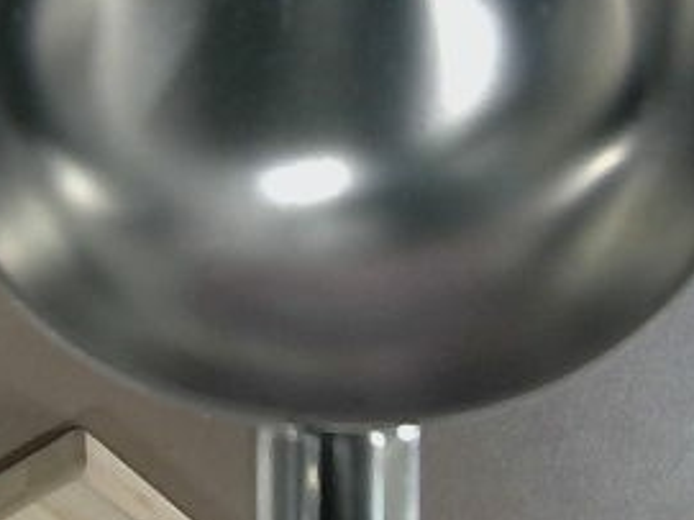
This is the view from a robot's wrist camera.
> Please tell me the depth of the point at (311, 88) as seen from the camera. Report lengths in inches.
approx. 4.0 inches
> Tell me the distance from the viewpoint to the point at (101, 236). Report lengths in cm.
approx. 10.7 centimetres
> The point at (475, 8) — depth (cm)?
approx. 10.4 centimetres
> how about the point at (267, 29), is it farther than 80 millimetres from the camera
yes
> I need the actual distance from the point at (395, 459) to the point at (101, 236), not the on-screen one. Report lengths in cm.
approx. 3.4 centimetres
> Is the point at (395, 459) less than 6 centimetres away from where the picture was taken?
no
